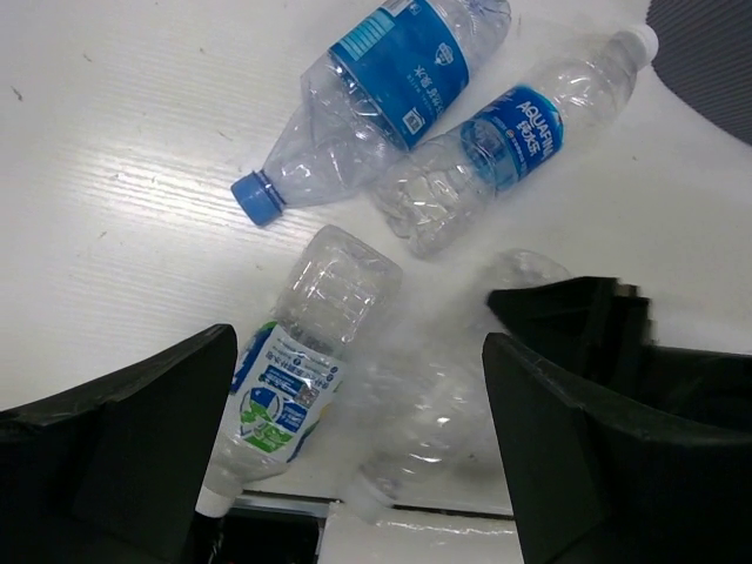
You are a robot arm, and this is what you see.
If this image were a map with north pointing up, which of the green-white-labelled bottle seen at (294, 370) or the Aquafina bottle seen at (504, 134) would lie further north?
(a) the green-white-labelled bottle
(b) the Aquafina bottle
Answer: b
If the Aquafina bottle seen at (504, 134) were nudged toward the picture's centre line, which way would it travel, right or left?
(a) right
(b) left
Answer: b
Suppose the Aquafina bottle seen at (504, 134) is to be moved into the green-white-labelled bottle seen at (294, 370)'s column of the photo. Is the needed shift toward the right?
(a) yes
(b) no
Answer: b
